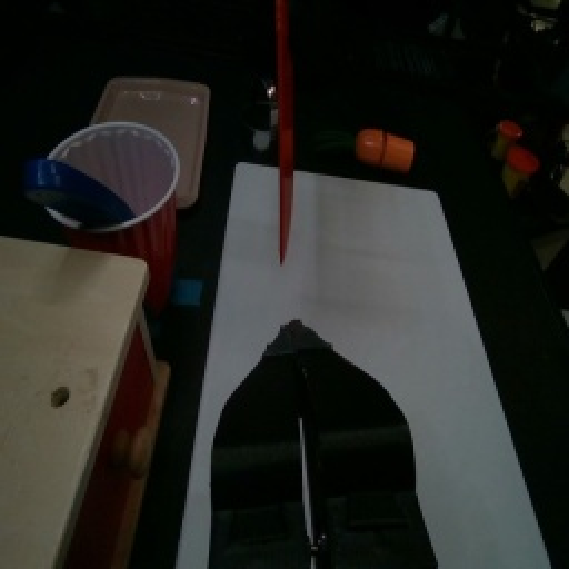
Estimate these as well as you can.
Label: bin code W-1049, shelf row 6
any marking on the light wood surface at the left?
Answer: Yes, there's a small dark round hole or knot in it.
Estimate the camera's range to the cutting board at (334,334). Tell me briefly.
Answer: Seen from the camera, the cutting board at (334,334) lies at a depth of 12.5 inches.
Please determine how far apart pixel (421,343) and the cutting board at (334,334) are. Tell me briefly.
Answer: The distance of pixel (421,343) from the cutting board at (334,334) is about 3.2 inches.
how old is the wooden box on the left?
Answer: Can't tell its age from the photo.
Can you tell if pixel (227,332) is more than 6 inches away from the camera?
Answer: Yes
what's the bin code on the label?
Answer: The bin code is W-1049.
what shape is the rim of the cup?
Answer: Round
